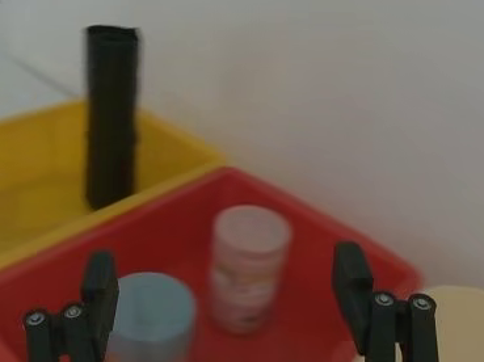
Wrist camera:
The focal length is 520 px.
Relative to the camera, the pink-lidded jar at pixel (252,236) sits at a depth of 33.3 cm.
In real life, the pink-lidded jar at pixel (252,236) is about 8.8 cm long.
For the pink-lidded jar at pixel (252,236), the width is 4.4 cm.
